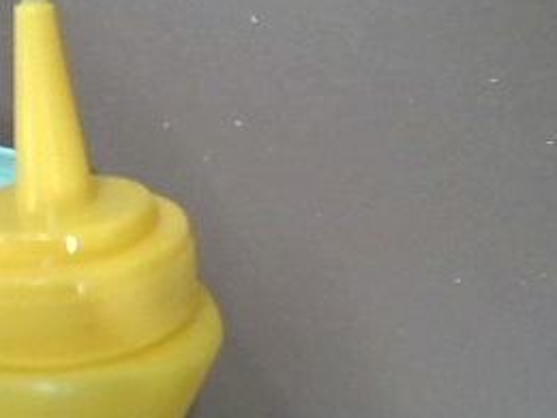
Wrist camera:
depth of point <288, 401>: 39.4 centimetres.
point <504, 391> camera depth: 39.4 centimetres.
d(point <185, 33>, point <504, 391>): 21.8 centimetres.
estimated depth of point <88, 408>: 10.4 centimetres.
